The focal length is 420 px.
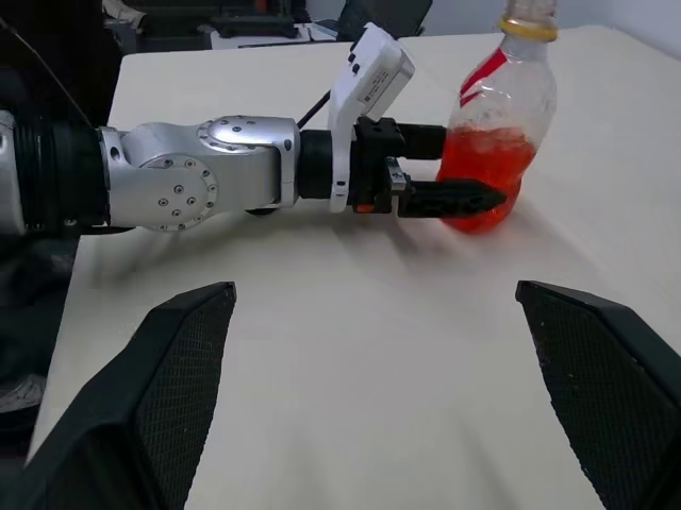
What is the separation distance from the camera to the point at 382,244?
0.321 m

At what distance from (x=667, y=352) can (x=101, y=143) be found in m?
0.266

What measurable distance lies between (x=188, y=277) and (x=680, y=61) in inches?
31.08

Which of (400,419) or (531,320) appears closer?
(531,320)

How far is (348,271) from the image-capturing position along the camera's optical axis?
300 mm

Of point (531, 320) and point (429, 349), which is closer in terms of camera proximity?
point (531, 320)

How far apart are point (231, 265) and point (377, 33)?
0.589ft

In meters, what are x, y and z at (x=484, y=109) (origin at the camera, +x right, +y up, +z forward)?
(0.099, 0.095, 0.276)

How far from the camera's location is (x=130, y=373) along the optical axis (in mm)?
62

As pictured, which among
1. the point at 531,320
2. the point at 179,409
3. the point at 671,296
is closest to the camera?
the point at 179,409

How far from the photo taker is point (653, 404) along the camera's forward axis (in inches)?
2.38

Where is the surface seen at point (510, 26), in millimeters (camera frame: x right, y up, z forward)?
(105, 137, 249)

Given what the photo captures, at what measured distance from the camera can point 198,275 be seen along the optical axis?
0.291 meters

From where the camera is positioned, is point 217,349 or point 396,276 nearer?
point 217,349

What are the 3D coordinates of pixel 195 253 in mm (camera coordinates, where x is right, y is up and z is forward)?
(-102, 0, 305)

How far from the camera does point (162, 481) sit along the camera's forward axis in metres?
0.063

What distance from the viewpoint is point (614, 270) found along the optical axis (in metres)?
0.312

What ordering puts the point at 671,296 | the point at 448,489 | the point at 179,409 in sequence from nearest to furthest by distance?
1. the point at 179,409
2. the point at 448,489
3. the point at 671,296

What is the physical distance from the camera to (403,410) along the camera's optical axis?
229 millimetres

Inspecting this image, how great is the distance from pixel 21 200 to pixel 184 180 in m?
0.085

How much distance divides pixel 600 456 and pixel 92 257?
317 millimetres

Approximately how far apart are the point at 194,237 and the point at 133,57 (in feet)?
1.263

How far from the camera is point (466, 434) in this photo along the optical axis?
0.221m
